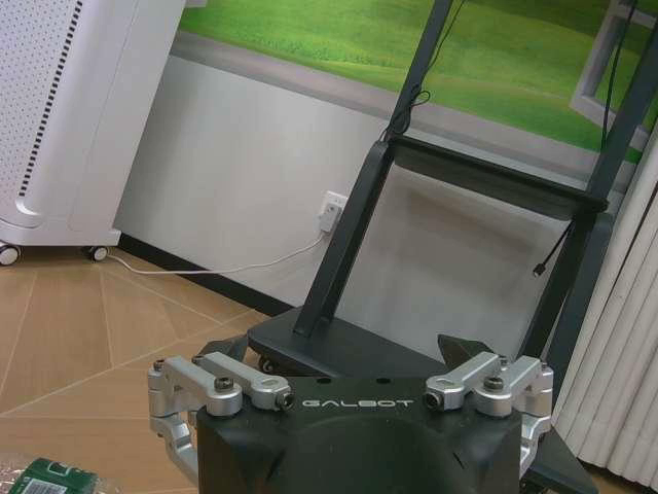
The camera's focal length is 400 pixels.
1. Tell me: the spot at pixel x=631, y=115 or the spot at pixel x=595, y=117, which is nearer the camera?
the spot at pixel x=631, y=115
2. Give me the range from the camera to the spot at pixel x=433, y=168.
100 centimeters
3. The spot at pixel x=543, y=235 — depth?
110 centimeters
